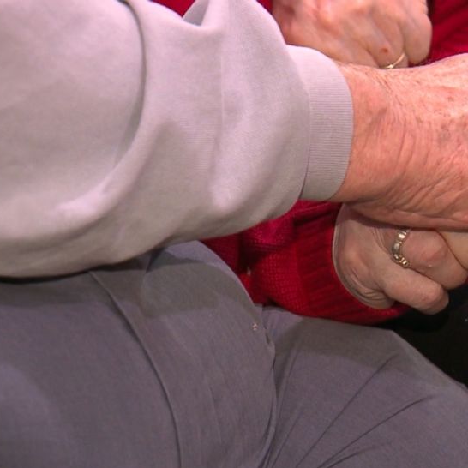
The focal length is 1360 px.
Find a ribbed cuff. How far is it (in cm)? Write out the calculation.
Position in the image: (325, 123)
Edge pixels: (318, 51), (328, 197)
Size in pixels = sqrt((328 - 318)^2 + (197 - 51)^2) = 146 px
Actual size: about 7.8 cm
Depth = focal length * actual size / size in pixels = 1360 * 7.8 / 146 = 72.7 cm
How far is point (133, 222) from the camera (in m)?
0.675
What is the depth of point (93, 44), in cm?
65.6
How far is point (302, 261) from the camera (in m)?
0.910
